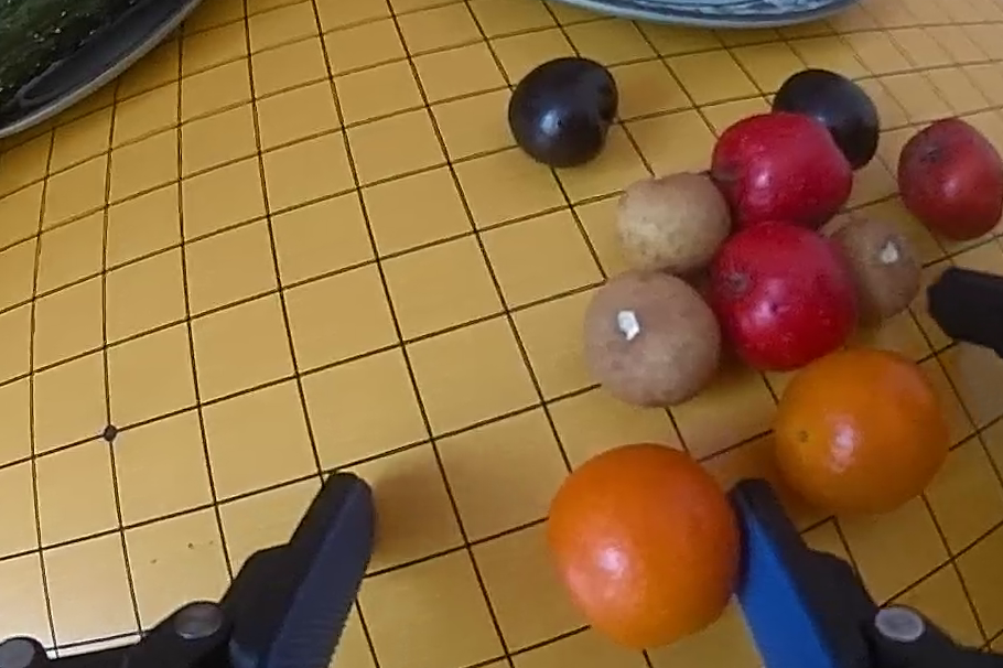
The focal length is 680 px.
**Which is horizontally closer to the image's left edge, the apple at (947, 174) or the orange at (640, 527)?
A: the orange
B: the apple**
A

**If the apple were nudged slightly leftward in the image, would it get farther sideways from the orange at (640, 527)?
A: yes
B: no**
B

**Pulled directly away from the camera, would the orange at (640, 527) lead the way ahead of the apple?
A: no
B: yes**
A

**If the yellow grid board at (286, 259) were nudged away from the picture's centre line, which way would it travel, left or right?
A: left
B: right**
A

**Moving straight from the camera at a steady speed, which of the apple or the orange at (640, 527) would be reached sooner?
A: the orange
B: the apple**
A

